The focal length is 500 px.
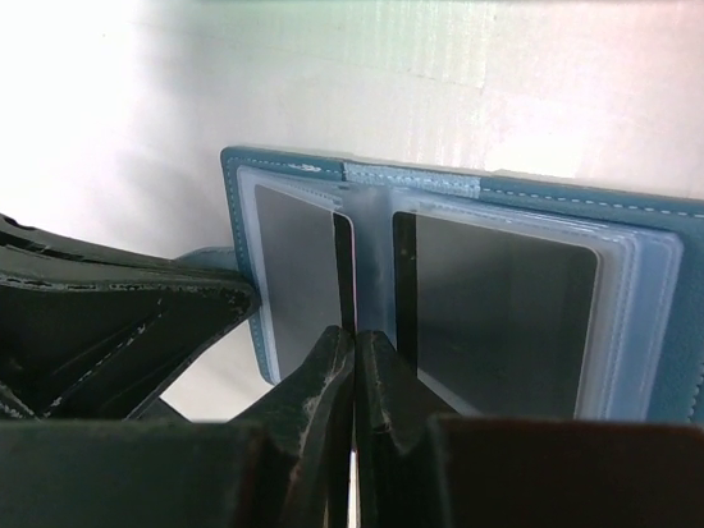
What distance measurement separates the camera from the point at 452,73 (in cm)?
11.9

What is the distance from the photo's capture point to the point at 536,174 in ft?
0.377

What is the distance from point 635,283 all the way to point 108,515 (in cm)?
10.3

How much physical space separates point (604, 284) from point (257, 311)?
12.6 cm

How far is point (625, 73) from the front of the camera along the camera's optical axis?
9.7 centimetres

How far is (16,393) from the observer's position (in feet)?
0.465

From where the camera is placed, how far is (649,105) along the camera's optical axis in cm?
9.6

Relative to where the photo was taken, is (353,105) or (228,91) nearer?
(353,105)

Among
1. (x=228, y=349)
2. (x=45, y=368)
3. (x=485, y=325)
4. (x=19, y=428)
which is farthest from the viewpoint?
(x=228, y=349)

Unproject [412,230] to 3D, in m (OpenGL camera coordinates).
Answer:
(0.016, 0.009, -0.130)

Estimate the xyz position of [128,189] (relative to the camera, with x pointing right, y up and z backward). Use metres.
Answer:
(-0.104, 0.035, -0.236)

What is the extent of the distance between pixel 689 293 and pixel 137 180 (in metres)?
0.213

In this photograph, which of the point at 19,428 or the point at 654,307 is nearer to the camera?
the point at 19,428

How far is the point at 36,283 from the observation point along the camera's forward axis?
136 mm

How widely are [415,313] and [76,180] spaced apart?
8.52 inches

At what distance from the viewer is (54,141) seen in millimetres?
267

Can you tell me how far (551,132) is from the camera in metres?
0.110

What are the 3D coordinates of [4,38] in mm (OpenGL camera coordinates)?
(-176, 114, -259)

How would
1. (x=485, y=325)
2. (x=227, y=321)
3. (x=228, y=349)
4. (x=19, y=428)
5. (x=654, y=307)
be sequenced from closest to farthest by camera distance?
(x=19, y=428) < (x=654, y=307) < (x=485, y=325) < (x=227, y=321) < (x=228, y=349)

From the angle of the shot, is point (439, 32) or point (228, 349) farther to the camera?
point (228, 349)

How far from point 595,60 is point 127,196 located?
208mm

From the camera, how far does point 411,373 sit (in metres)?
0.101

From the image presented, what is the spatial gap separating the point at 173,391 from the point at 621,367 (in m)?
0.253
